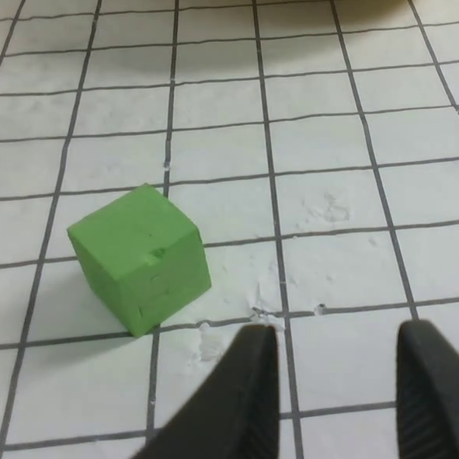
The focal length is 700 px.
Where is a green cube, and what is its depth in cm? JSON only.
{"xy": [135, 239], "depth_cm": 24.5}
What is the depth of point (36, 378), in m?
0.244
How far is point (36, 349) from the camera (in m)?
0.253
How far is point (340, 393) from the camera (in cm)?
23.7
